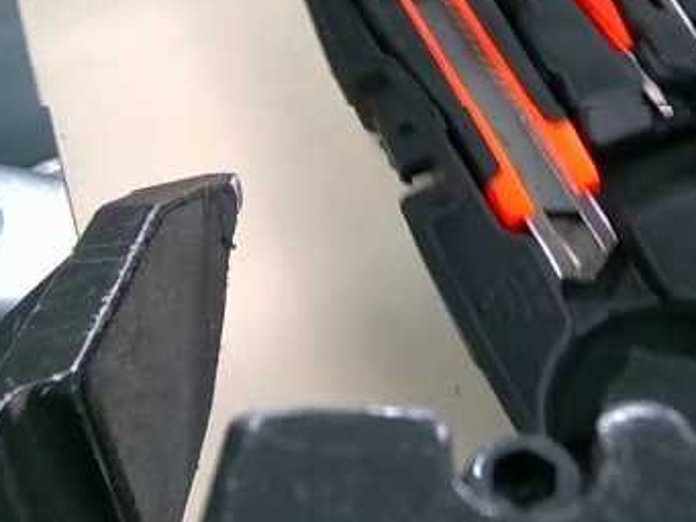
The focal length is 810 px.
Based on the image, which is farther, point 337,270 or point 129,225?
point 337,270

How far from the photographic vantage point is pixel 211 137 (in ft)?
0.797

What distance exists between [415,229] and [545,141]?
0.040m

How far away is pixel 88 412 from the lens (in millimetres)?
62

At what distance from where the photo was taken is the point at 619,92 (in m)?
0.206

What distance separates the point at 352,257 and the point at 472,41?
0.222 feet

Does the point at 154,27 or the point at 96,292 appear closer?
the point at 96,292

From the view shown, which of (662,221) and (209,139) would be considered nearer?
(662,221)

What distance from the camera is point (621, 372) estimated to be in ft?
0.607

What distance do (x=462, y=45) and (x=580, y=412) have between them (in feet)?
0.336

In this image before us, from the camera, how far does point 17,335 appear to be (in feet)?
0.215

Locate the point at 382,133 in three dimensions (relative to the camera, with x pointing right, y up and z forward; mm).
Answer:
(9, 33, 211)

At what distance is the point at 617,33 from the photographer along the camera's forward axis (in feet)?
0.700

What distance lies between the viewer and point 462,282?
0.192 m

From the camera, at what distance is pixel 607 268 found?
0.196m

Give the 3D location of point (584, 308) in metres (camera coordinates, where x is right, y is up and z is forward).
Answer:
(0.057, -0.011, 0.193)

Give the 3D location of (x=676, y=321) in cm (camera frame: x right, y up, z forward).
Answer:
(7.8, -1.4, 18.8)

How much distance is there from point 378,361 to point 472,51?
0.284 feet

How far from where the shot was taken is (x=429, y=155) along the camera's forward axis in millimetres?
206

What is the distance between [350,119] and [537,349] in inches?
3.71

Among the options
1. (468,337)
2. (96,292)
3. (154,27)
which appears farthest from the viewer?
(154,27)

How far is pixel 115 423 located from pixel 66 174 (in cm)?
19.3

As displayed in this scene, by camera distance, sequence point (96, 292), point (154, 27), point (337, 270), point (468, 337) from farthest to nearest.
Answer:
point (154, 27), point (337, 270), point (468, 337), point (96, 292)
